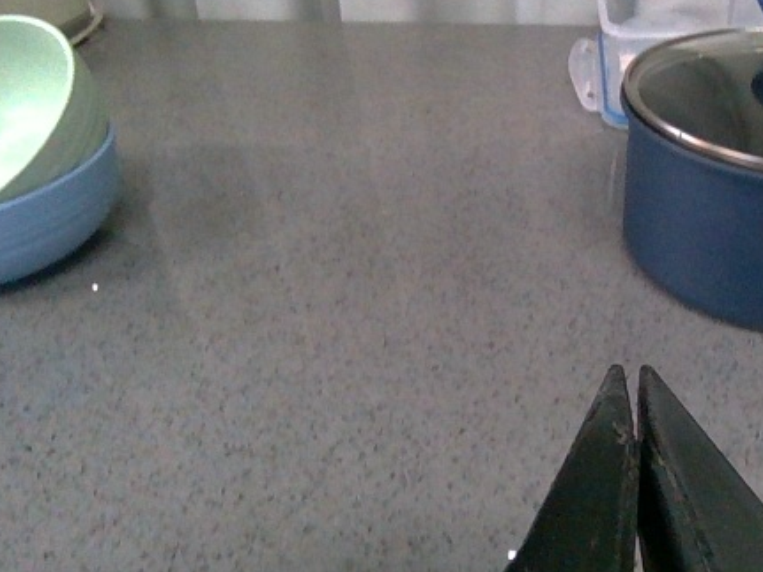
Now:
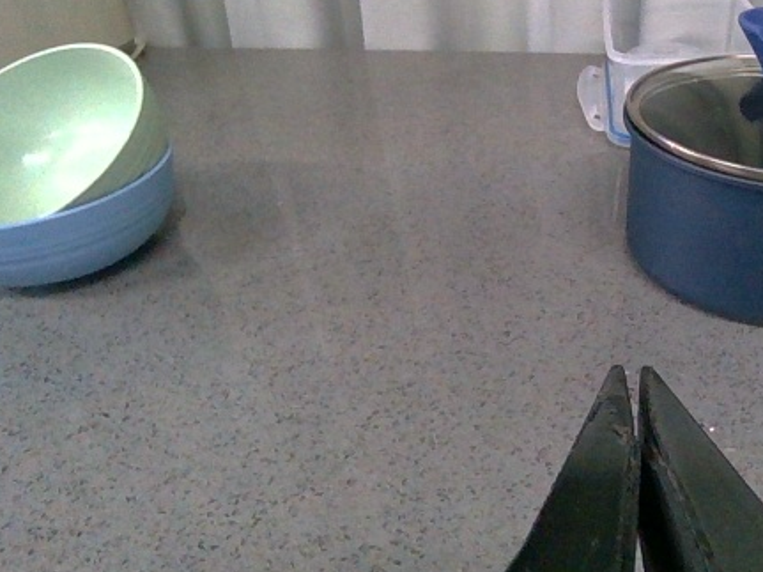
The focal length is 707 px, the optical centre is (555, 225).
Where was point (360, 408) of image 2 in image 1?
[321, 436]
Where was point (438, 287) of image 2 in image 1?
[413, 291]
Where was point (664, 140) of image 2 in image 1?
[666, 126]
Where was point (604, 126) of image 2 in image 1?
[598, 106]
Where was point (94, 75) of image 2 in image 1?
[23, 52]
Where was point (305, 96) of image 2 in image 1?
[275, 73]
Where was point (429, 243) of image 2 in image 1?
[405, 239]
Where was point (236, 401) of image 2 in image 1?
[180, 429]
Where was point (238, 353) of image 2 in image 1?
[185, 370]
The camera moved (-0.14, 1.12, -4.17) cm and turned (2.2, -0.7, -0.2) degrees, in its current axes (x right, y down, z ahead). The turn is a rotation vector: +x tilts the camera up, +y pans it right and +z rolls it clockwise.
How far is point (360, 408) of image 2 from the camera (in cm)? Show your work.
Match in image 1: (321, 436)
Lens distortion: small
Corrected for the turn = (321, 436) rotated by (-2.2, 0.7, 0.2) degrees = (327, 464)
Parallax in y = 464 − 408 = 56 px
Pixels from centre = 464 − 225 = 239 px
Depth = (focal length × move down − pixels from centre × move ahead) / parallax = (707 × 1.12 − 239 × (-4.17)) / 56 = (791.84 − (-996.63)) / 56 = 1788.47 / 56 = 31.9 cm
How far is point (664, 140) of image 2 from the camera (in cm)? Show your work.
Match in image 1: (666, 126)
Lens distortion: small
Corrected for the turn = (666, 126) rotated by (-2.2, 0.7, 0.2) degrees = (675, 154)
Parallax in y = 154 − 140 = 14 px
Pixels from centre = 154 − 225 = -71 px
Depth = (focal length × move down − pixels from centre × move ahead) / parallax = (707 × 1.12 − (-71) × (-4.17)) / 14 = (791.84 − 296.07) / 14 = 495.77 / 14 = 35.4 cm
